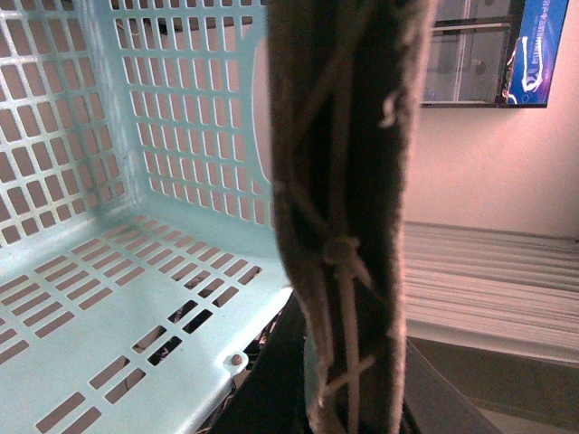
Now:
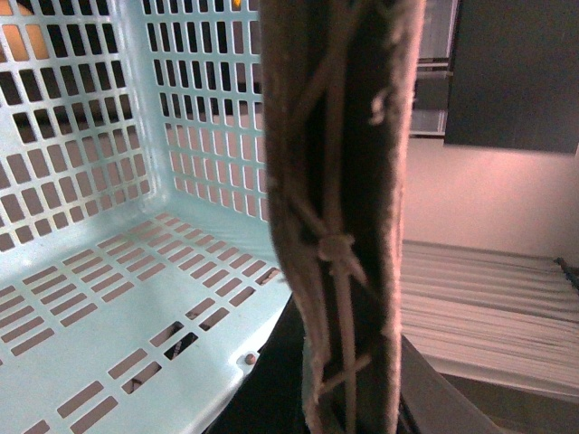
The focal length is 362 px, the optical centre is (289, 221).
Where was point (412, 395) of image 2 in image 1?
on the gripper
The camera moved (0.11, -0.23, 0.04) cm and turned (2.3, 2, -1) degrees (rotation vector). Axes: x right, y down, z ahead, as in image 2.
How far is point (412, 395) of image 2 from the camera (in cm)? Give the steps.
Same point in image 1: it moves with the camera, so can't triangulate
Estimated depth ≈ 6.8 cm
